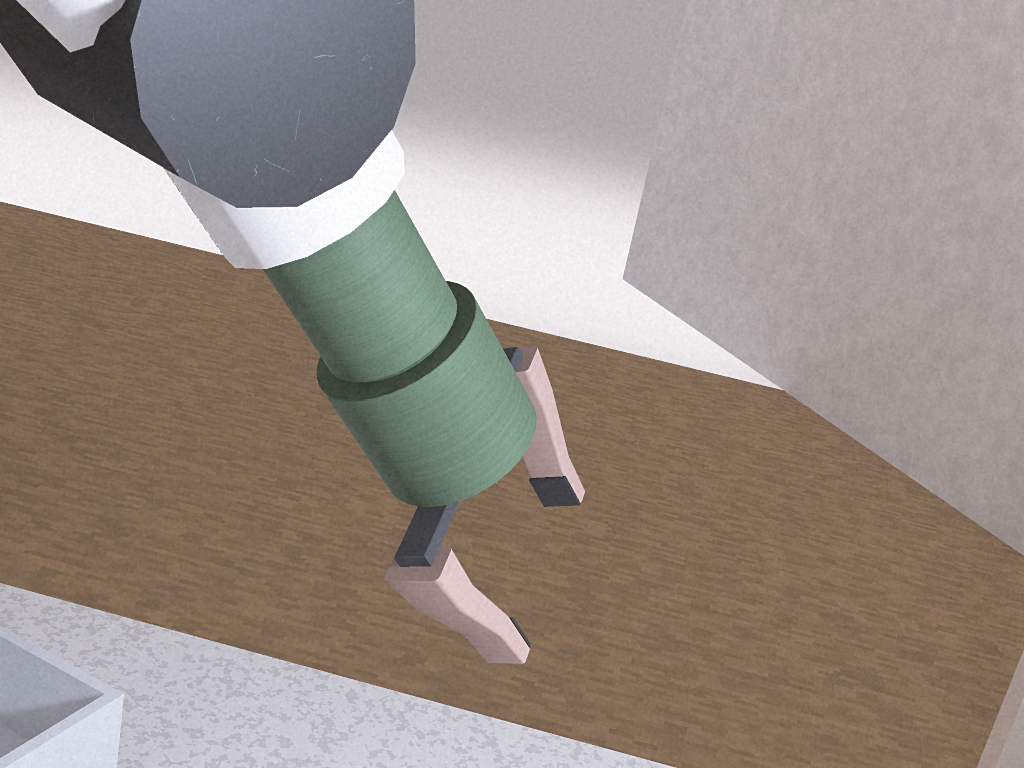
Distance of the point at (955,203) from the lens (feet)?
From where the picture was taken, the point at (955,203) is about 13.7 feet away.
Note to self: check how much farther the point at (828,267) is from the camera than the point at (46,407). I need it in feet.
The front-to-back separation from the point at (46,407) back to the point at (828,267) is 4.0 feet.
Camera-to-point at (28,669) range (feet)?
The distance from the camera to the point at (28,669) is 2.8 feet.
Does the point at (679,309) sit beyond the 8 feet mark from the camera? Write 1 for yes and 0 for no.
1
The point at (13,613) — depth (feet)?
The camera is separated from the point at (13,613) by 3.3 feet.
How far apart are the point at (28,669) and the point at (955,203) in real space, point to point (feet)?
Measured point to point, the point at (28,669) and the point at (955,203) are 12.8 feet apart.
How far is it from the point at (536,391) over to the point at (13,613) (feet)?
The 3D distance between the point at (536,391) and the point at (13,613) comes to 2.2 feet.
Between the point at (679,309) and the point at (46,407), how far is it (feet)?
From the point at (46,407) to the point at (679,309) it is 10.0 feet.
